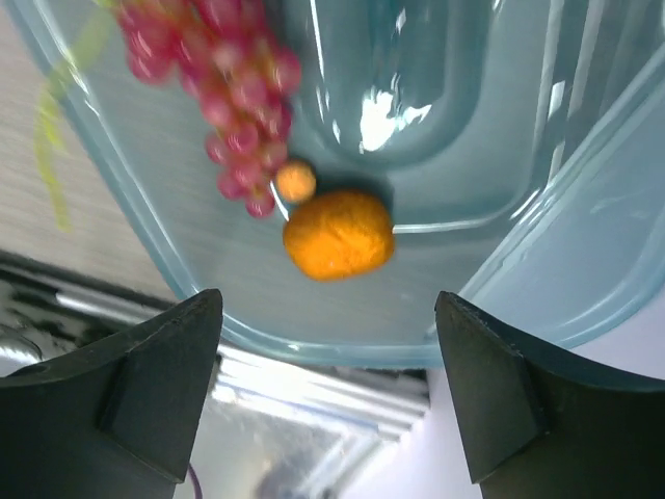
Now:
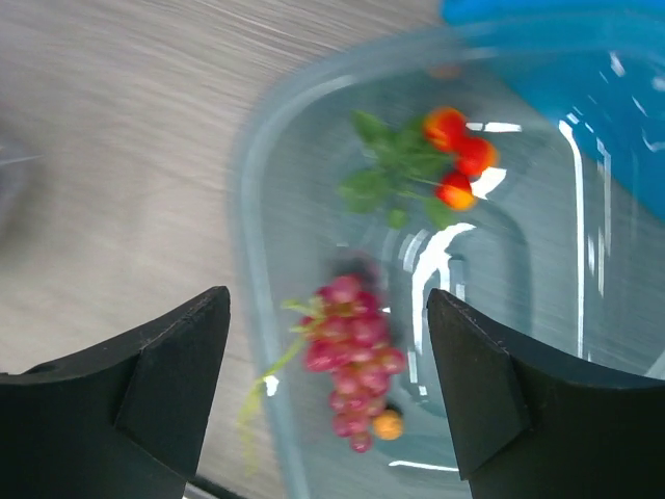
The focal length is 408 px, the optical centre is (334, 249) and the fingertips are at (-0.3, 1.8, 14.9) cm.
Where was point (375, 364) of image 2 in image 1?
[255, 73]
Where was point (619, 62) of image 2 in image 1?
out of view
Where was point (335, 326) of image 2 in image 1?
out of view
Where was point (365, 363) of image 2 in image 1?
[236, 70]
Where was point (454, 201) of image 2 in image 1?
out of view
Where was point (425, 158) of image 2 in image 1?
out of view
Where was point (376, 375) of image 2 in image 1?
[259, 92]
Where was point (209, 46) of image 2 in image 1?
out of view
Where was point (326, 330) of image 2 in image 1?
out of view
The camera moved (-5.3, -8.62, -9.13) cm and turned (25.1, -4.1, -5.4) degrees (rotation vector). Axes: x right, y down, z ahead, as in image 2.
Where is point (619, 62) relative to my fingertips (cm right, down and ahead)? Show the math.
Same point in image 1: out of view, so can't triangulate
Depth by eye ≈ 23.0 cm
Right of the camera ≈ 16.3 cm
Down from the camera ≈ -10.6 cm
Offset = (right, down, depth) - fingertips = (16.3, -10.6, 23.0) - (-0.3, 1.8, 14.9) = (16.6, -12.4, 8.1) cm
Between the fingers? no
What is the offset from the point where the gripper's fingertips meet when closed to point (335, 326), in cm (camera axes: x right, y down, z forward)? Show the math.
Same point in image 1: out of view, so can't triangulate
Depth by eye ≈ 26.7 cm
Right of the camera = (x - centre x) × depth / focal length = (335 - 334) × 26.7 / 408 = 0.1 cm
Down from the camera = (y - centre y) × depth / focal length = (326 - 249) × 26.7 / 408 = 5.0 cm
Offset = (right, down, depth) - fingertips = (0.1, 5.0, 26.7) - (-0.3, 1.8, 14.9) = (0.4, 3.2, 11.8) cm
Between the fingers? no
